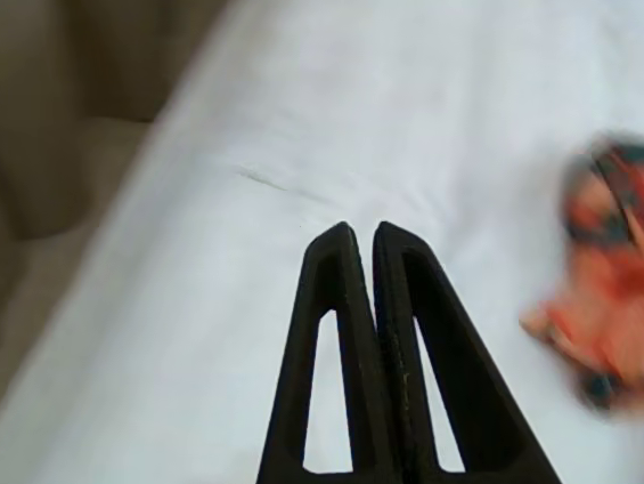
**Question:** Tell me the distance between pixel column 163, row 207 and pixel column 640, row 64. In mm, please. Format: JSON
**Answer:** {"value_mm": 421}

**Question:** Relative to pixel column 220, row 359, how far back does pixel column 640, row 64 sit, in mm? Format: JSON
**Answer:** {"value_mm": 219}

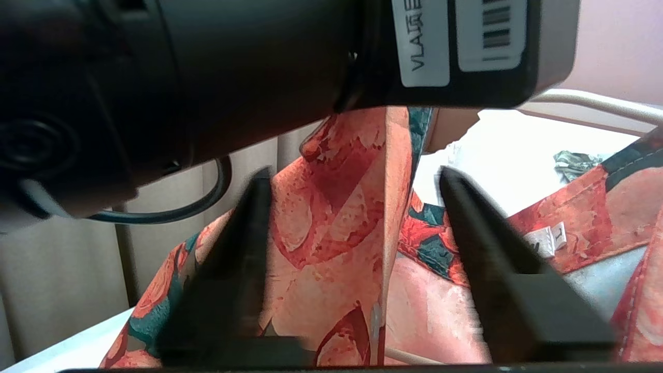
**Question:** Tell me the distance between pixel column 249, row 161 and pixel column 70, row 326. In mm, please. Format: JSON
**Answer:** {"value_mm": 682}

